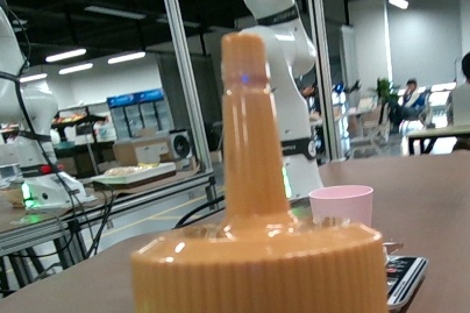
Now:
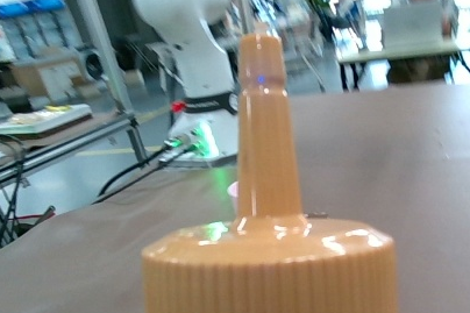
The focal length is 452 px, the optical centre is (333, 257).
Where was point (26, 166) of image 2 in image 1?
[113, 210]
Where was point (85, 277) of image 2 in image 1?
hidden
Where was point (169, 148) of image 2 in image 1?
hidden
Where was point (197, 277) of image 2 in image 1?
moved
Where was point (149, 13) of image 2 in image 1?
hidden
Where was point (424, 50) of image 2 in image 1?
out of view
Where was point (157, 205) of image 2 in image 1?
hidden
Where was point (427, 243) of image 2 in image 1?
out of view
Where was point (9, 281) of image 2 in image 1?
[83, 286]
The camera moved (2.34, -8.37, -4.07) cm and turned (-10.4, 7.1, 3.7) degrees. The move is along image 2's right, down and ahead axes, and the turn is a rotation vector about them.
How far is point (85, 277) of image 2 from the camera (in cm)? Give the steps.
Match in image 1: hidden, so can't triangulate
Depth by eye ≈ 65.7 cm
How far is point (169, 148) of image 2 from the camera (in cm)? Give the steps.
Match in image 1: hidden, so can't triangulate
Depth by eye ≈ 107.7 cm
